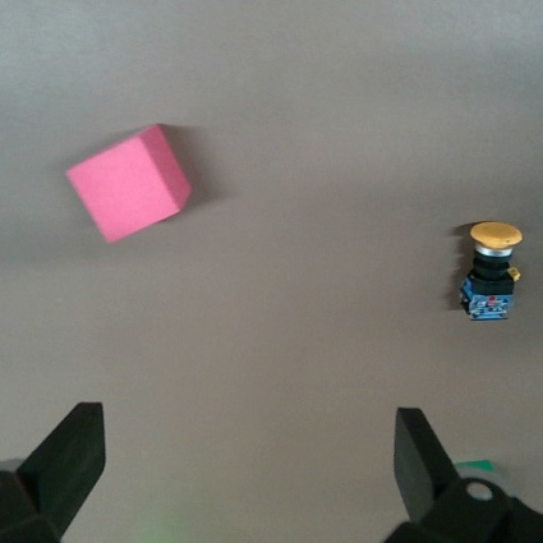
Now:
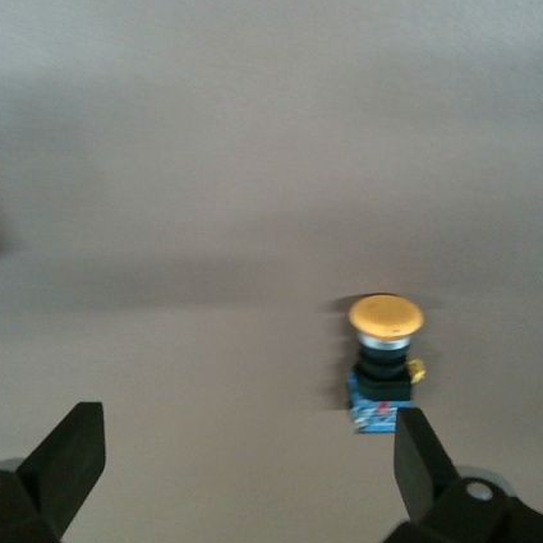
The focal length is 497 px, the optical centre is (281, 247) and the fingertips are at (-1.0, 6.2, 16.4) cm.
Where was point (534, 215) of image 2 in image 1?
out of view
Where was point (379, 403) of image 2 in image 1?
[489, 296]
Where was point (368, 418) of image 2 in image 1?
[481, 308]
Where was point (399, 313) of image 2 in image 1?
[504, 231]
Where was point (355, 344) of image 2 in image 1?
[471, 255]
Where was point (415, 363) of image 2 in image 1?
[514, 269]
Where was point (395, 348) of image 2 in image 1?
[502, 255]
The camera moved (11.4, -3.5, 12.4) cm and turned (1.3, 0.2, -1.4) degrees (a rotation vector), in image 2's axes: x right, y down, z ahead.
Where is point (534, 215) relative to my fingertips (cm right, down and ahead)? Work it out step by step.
Match in image 1: out of view, so can't triangulate
Depth by eye ≈ 27.7 cm
Right of the camera = (x - centre x) · depth / focal length = (534 - 281) · 27.7 / 497 = 14.1 cm
Down from the camera = (y - centre y) · depth / focal length = (215 - 247) · 27.7 / 497 = -1.8 cm
Offset = (right, down, depth) - fingertips = (14.1, -1.8, 27.7) - (-1.0, 6.2, 16.4) = (15.1, -8.0, 11.3) cm
Between the fingers? no
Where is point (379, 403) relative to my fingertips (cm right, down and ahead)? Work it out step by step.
Match in image 1: (489, 296)
Lens distortion: small
Without the rotation = (489, 296) rotated by (-1.3, -0.2, 1.4) degrees = (486, 312)
Shift in x = 486 - 379 = 107 px
Pixels from centre = 486 - 281 = 205 px
Depth = (focal length · move right - pixels from centre · move ahead) / shift = (497 · 11.4 - 205 · 12.4) / 107 = (5665.8 - 2542) / 107 = 3123.8 / 107 = 29.2 cm
Right of the camera = (x - centre x) · depth / focal length = (379 - 281) · 29.2 / 497 = 5.8 cm
Down from the camera = (y - centre y) · depth / focal length = (403 - 247) · 29.2 / 497 = 9.2 cm
Offset = (right, down, depth) - fingertips = (5.8, 9.2, 29.2) - (-1.0, 6.2, 16.4) = (6.8, 3.0, 12.8) cm
Between the fingers? no
